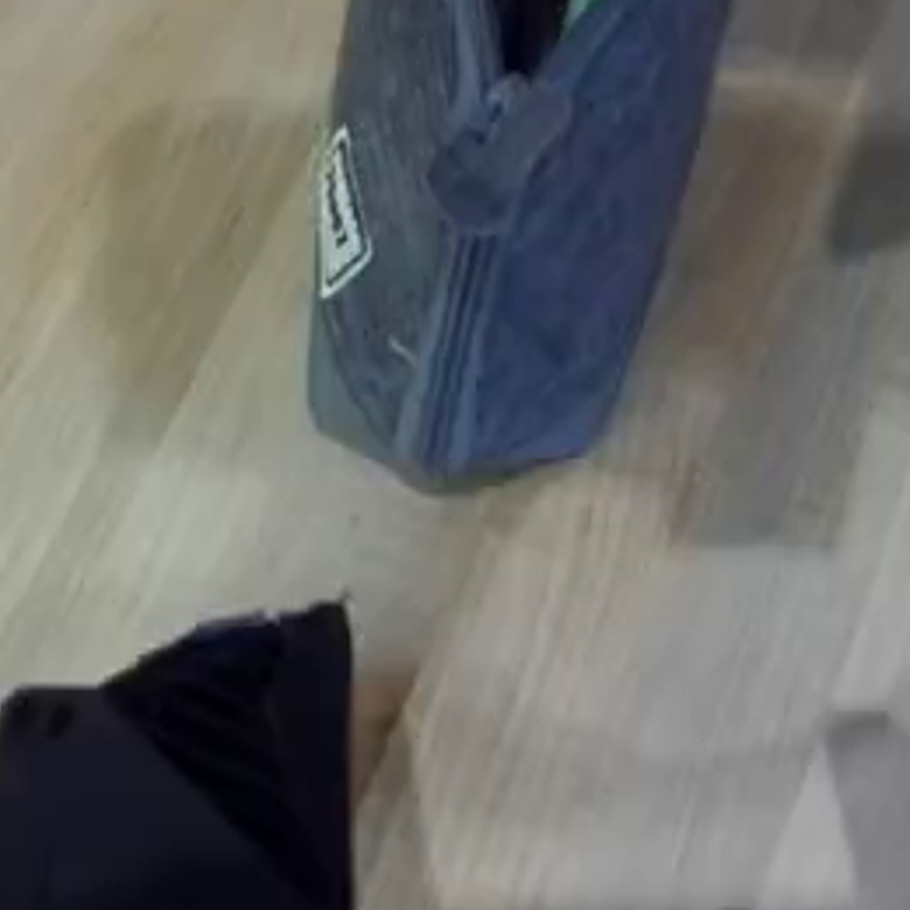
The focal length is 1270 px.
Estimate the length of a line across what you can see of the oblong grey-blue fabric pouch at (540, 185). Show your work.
Actual size ≈ 8.6 cm
Edge pixels: (323, 150), (676, 207)
Size in pixels = √((676 - 323)² + (207 - 150)²) = 358 px
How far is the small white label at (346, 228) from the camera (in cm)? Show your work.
Actual size ≈ 3.8 cm
Edge pixels: (346, 127), (346, 285)
Size in pixels = 285 - 127 = 158 px
Distance = focal length · actual size / size in pixels = 1270 · 3.8 / 158 = 30.5 cm
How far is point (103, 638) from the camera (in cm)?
32.8
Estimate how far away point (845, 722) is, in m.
0.29
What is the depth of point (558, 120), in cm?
25.5
